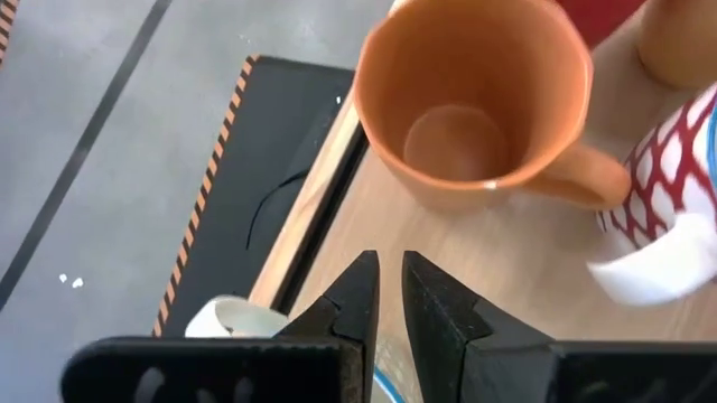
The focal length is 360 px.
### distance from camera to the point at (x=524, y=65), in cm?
15.7 cm

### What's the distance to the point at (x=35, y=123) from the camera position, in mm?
1456 mm

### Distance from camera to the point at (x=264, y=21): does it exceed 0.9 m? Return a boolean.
true

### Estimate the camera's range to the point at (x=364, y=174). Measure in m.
0.237 m

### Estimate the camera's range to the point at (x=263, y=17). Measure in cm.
133.1 cm

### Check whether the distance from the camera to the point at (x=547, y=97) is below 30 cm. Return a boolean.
true

